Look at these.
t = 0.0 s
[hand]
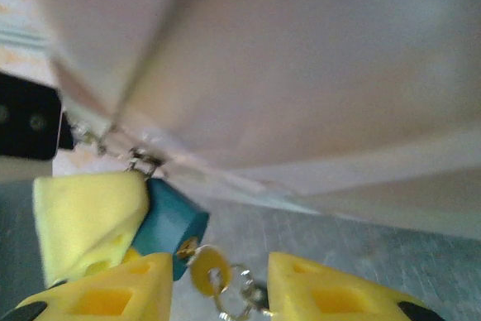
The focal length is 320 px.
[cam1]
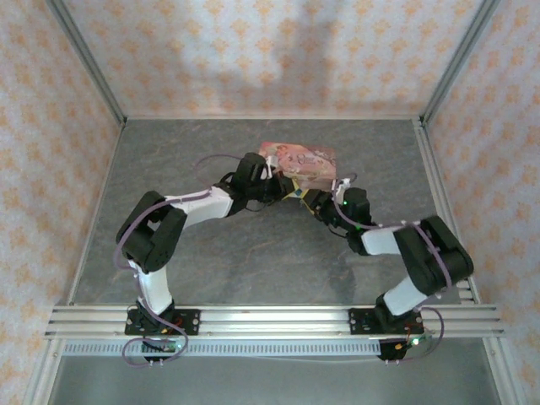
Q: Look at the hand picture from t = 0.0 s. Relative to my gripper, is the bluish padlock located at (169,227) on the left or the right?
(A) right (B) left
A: (B) left
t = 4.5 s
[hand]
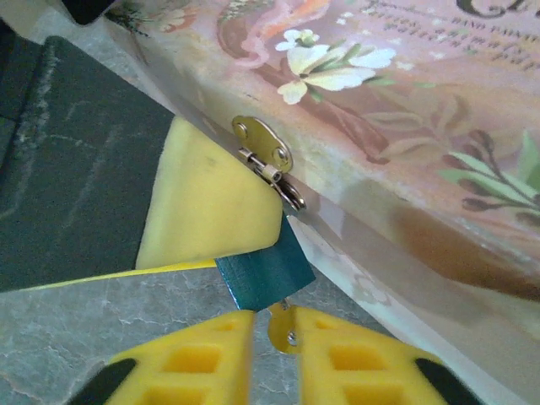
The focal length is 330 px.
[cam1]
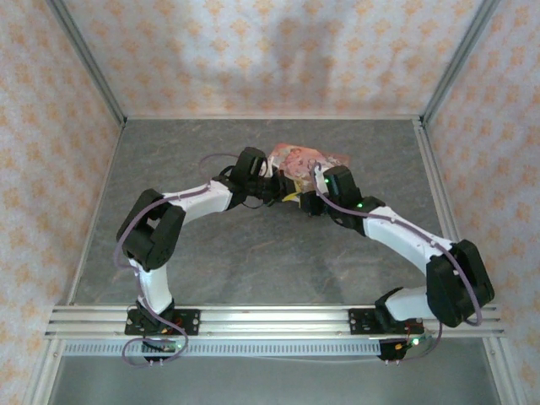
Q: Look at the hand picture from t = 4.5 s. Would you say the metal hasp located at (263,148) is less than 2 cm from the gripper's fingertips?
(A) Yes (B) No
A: (B) No
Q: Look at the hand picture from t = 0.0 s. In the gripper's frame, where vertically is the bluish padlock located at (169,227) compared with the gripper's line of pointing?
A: Up: 0.8 cm
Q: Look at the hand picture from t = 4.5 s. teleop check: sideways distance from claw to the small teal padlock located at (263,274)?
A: Left: 0.3 cm
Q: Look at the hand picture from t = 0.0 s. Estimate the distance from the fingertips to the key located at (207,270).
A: 0.4 cm
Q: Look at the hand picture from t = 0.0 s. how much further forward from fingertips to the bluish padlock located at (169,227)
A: 0.8 cm
